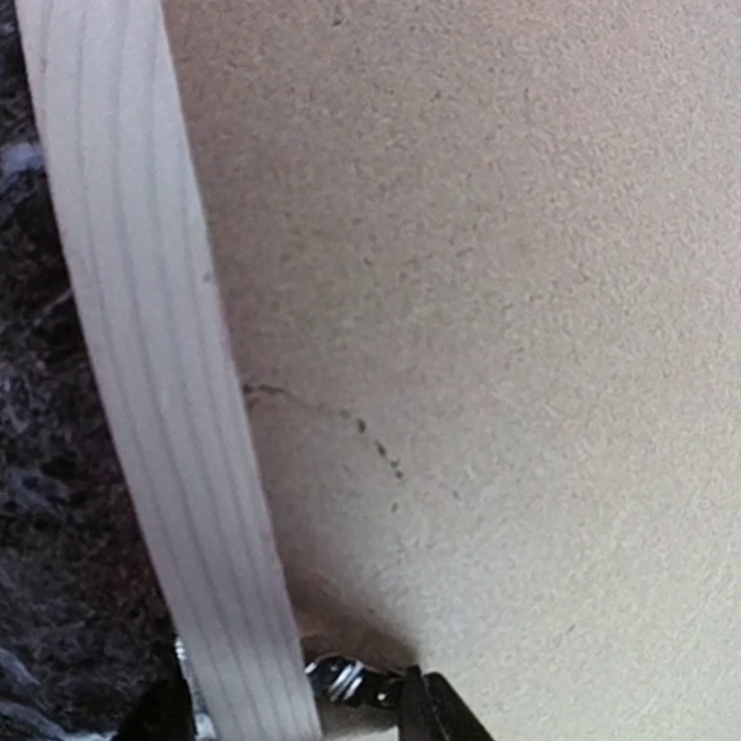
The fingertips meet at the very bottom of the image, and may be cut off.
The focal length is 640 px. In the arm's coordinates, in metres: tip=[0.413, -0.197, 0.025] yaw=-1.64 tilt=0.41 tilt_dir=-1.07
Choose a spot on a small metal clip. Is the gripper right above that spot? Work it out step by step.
Small metal clip: pixel (351, 680)
Spot straight below the gripper: (297, 705)
Gap right in the image ~ 0.010 m
Gap up in the image ~ 0.002 m
Image right, in the arm's axes = (cos(yaw), sin(yaw)) = (cos(-1.64), sin(-1.64)) = (-0.069, -0.998)
Image up, in the arm's axes = (-sin(yaw), cos(yaw)) = (0.998, -0.069)
Move = gap right * image right + gap up * image up = 0.010 * (-0.069, -0.998) + 0.002 * (0.998, -0.069) = (0.001, -0.010) m
New position = tip + move = (0.413, -0.197) + (0.001, -0.010) = (0.414, -0.207) m
Distance to move = sqrt(0.001**2 + (-0.010)**2) = 0.010 m
Lined up (within 0.02 m)? 0.010 < 0.02, so yes
